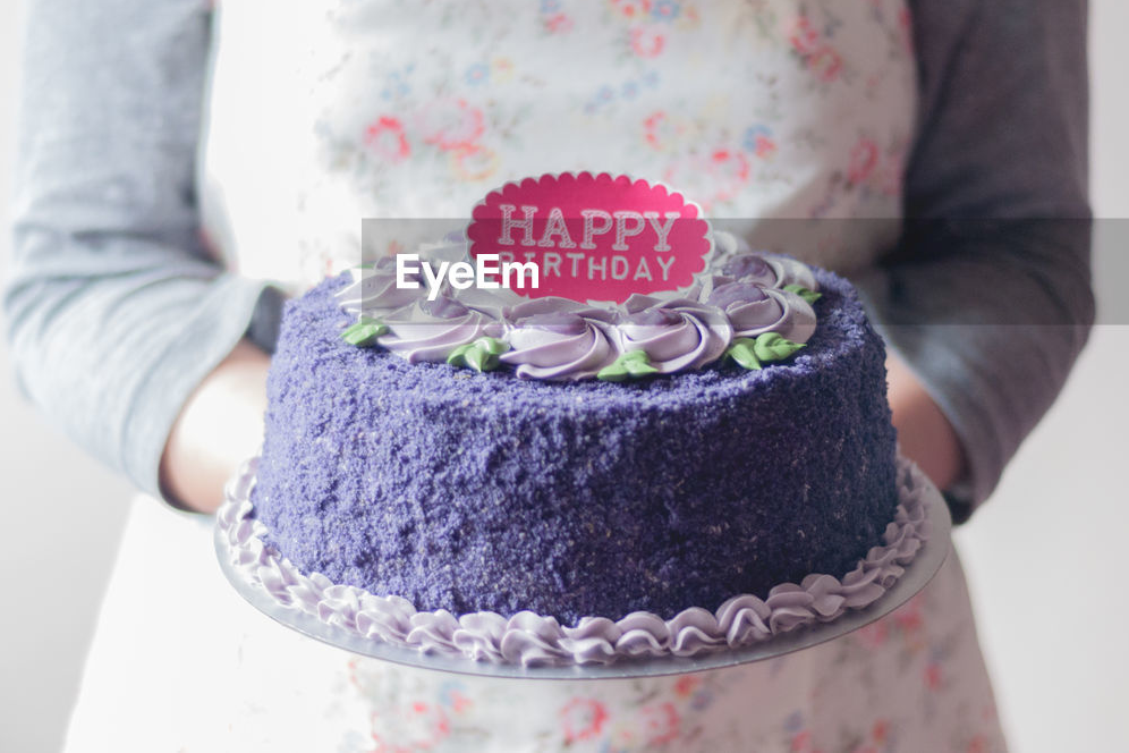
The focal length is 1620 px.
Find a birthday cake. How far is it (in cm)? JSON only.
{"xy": [580, 462], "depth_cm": 57.4}
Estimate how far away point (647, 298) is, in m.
0.652
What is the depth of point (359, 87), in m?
0.777
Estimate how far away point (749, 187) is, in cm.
78.3
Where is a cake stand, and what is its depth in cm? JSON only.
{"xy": [627, 665], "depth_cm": 56.2}
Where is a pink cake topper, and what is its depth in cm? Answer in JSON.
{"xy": [593, 235], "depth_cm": 63.7}
